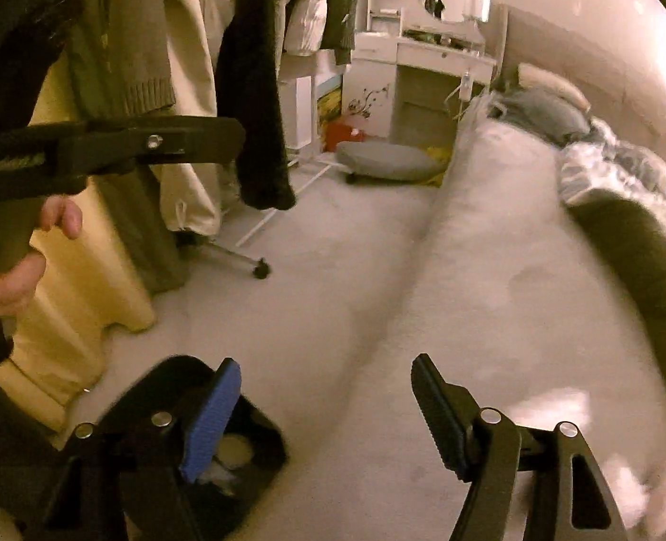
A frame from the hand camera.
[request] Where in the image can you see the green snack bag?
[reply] There isn't a green snack bag in this view.
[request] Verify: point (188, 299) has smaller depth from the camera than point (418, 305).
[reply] no
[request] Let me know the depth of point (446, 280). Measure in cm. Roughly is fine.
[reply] about 25 centimeters
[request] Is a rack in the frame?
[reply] yes
